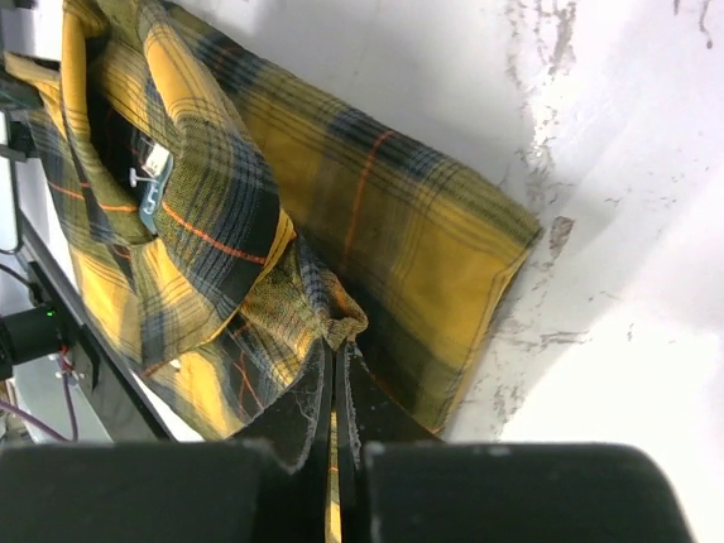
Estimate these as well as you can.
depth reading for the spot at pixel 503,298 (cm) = 19.9
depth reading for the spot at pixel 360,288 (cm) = 22.2
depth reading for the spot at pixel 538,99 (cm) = 17.3
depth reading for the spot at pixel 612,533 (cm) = 3.0
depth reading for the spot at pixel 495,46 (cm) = 17.8
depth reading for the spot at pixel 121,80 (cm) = 22.6
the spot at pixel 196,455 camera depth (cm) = 3.2
